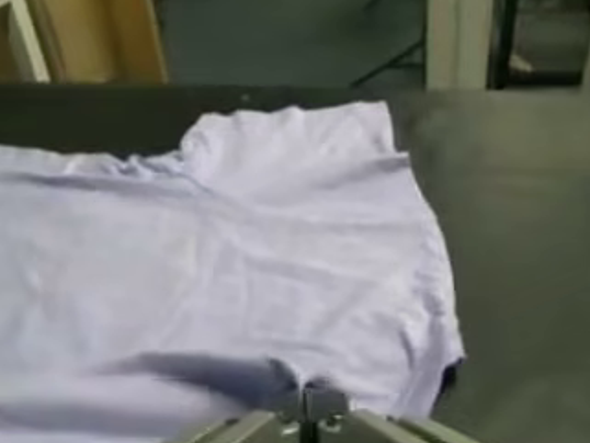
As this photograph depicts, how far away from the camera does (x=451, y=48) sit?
3.872 ft

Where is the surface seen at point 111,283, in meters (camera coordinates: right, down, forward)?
(-0.104, 0.035, 0.336)

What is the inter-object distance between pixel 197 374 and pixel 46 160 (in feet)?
0.86

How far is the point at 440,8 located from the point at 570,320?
0.96 meters

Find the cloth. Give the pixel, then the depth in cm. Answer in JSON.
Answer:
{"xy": [48, 276], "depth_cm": 34.7}

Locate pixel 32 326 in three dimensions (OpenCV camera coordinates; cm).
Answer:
(-14.0, 5.6, 31.4)

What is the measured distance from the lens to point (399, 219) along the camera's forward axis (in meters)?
0.37

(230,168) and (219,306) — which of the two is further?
(230,168)

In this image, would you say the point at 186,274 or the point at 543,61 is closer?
the point at 186,274

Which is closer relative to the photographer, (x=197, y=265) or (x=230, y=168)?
(x=197, y=265)

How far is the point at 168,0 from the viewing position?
12.271 ft

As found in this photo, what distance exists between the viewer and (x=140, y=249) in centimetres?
36.2

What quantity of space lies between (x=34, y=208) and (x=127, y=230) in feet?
0.27

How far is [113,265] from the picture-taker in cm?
35.1

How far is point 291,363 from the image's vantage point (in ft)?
0.88

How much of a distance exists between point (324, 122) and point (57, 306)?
249 millimetres

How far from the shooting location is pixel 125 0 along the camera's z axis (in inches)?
87.87

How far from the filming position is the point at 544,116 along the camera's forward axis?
18.04 inches
